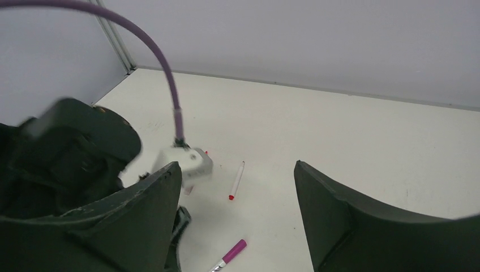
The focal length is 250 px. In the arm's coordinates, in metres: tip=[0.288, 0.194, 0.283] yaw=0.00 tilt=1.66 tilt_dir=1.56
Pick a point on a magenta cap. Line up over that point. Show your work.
Magenta cap: at (237, 249)
Spot straight below the gripper: below the picture
Gap right in the picture ≈ -0.046 m
Gap up in the picture ≈ 0.050 m
Picture right, in the arm's axes = (cos(yaw), sin(yaw)) = (cos(0.00), sin(0.00)) = (1.000, 0.000)
Picture up, in the arm's axes = (-sin(yaw), cos(yaw)) = (0.000, 1.000)
Move = gap right × picture right + gap up × picture up = -0.046 × (1.000, 0.000) + 0.050 × (0.000, 1.000) = (-0.046, 0.050) m
New position = tip + move = (0.288, 0.194) + (-0.046, 0.050) = (0.242, 0.244) m
Length of the move = √((-0.046)² + 0.050²) = 0.068 m
Lined up to begin with (within 0.02 m)? 0.068 ≥ 0.02, so no
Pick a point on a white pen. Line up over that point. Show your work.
White pen: at (242, 166)
Spot straight below the gripper: below the picture
Gap right in the picture ≈ -0.038 m
Gap up in the picture ≈ 0.209 m
Picture right, in the arm's axes = (cos(yaw), sin(yaw)) = (cos(0.00), sin(0.00)) = (1.000, 0.000)
Picture up, in the arm's axes = (-sin(yaw), cos(yaw)) = (0.000, 1.000)
Move = gap right × picture right + gap up × picture up = -0.038 × (1.000, 0.000) + 0.209 × (0.000, 1.000) = (-0.038, 0.209) m
New position = tip + move = (0.288, 0.194) + (-0.038, 0.209) = (0.250, 0.403) m
Length of the move = √((-0.038)² + 0.209²) = 0.212 m
Lined up to begin with (within 0.02 m)? 0.212 ≥ 0.02, so no
